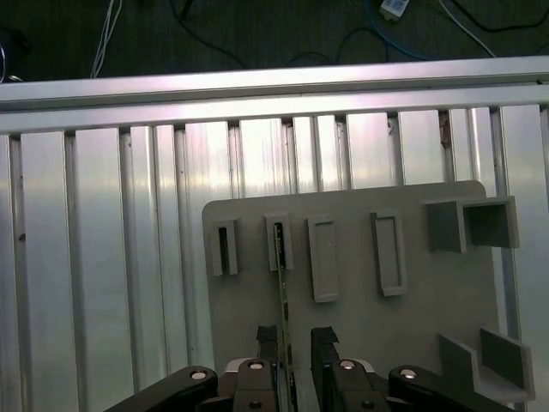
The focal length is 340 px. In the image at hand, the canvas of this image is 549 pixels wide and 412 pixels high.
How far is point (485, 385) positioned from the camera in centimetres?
21.5

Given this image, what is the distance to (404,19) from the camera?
111.6 centimetres

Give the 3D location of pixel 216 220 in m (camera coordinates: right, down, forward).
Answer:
(-0.041, 0.007, 0.239)

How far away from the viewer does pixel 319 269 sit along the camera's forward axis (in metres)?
0.232

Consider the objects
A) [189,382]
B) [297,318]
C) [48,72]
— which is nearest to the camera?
[189,382]

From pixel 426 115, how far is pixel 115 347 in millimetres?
287

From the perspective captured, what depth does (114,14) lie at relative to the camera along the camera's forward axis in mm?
1096

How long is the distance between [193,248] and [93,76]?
1.090 meters

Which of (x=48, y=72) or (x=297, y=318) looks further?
(x=48, y=72)

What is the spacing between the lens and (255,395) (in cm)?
9.2

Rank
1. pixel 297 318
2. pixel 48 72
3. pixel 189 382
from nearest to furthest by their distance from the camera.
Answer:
1. pixel 189 382
2. pixel 297 318
3. pixel 48 72

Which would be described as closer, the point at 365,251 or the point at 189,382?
the point at 189,382

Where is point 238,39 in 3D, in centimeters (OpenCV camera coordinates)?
(-11.5, -55.4, 109.8)

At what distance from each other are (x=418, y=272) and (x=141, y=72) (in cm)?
111.4

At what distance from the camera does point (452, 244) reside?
215mm

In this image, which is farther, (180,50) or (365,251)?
(180,50)

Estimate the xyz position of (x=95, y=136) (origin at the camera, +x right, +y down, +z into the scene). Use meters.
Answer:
(-0.131, -0.055, 0.248)

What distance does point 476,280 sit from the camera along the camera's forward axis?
24.4 cm

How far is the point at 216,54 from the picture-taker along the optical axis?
1.095 m

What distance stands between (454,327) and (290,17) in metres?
1.124

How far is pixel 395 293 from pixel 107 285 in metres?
0.204

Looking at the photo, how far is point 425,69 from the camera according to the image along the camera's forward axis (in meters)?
0.256

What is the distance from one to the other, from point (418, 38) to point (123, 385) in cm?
126.2
